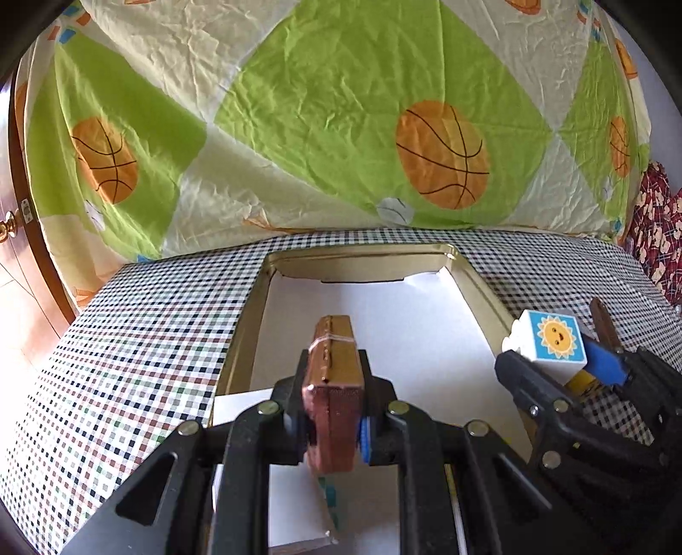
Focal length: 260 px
**Question:** How much distance separates the camera from the point at (128, 182), in centimetres? Tell me briefly.
**Answer:** The point at (128, 182) sits 28.0 cm from the camera.

**Question:** What's the distance to the point at (466, 325) from the camera position, in centimetres? Use a full sentence.
**Answer:** In this image, the depth of the point at (466, 325) is roughly 21.7 cm.

**Question:** What distance is the point at (169, 351) from the camera at, in centimetres? Use a full sentence.
**Answer:** The point at (169, 351) lies at roughly 21.8 cm from the camera.

**Question:** For the point at (255, 181) and the point at (345, 515), which is farther from the camera? Use a full sentence.
**Answer:** As for the point at (255, 181) and the point at (345, 515), the farther away is the point at (255, 181).

**Question:** What's the range from the camera to the point at (344, 158), in centimetres? Tell me briefly.
**Answer:** The point at (344, 158) sits 30.8 cm from the camera.

**Question:** How much distance lies between the point at (466, 325) and the point at (147, 252), point to point, in centimetres? Use a full sentence.
**Answer:** A straight line from the point at (466, 325) to the point at (147, 252) would be 46.3 cm long.

**Question:** Find the depth of the point at (147, 252). In centimetres, please. Use a full sentence.
**Answer:** The point at (147, 252) appears at a camera distance of 35.0 cm.

**Question:** Let me check the distance from the point at (128, 182) to the point at (169, 351). In centimetres, please. Use a full sentence.
**Answer:** distance from the point at (128, 182) to the point at (169, 351) is roughly 27.8 cm

